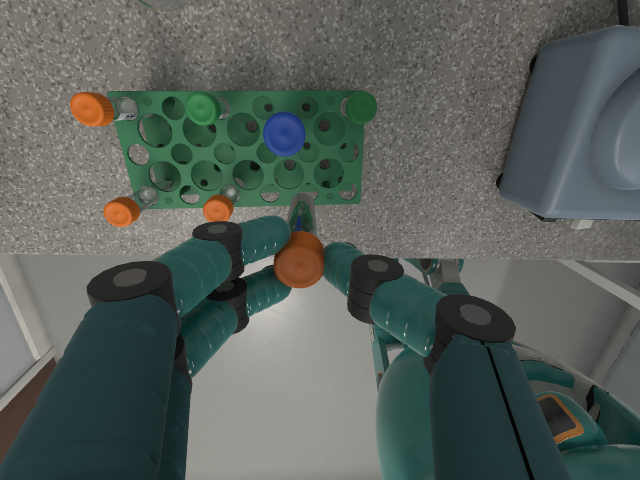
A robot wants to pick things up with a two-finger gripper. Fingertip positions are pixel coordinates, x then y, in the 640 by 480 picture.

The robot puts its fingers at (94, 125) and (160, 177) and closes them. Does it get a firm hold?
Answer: No

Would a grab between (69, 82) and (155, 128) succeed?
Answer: Yes

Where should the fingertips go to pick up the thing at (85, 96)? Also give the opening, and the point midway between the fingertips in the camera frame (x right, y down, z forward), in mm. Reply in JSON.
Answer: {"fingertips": [[104, 75], [122, 139]], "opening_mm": 43, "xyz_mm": [-152, -97, 223]}

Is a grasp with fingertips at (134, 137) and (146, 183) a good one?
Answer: No

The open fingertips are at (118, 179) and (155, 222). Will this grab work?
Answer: Yes

